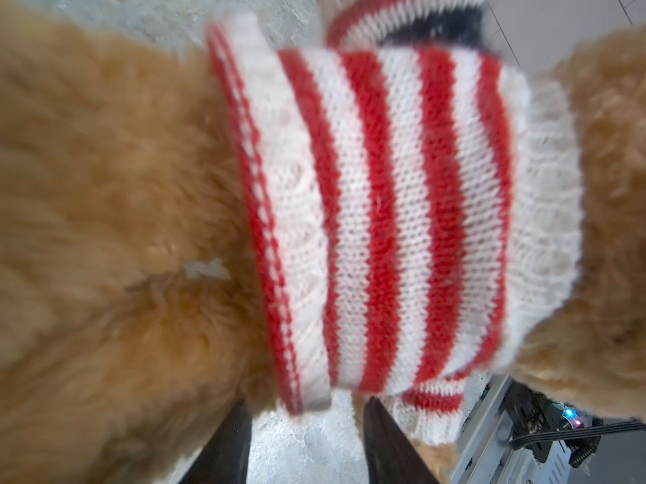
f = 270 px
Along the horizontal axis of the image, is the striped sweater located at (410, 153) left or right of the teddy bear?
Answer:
right
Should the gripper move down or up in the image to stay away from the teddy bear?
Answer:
down
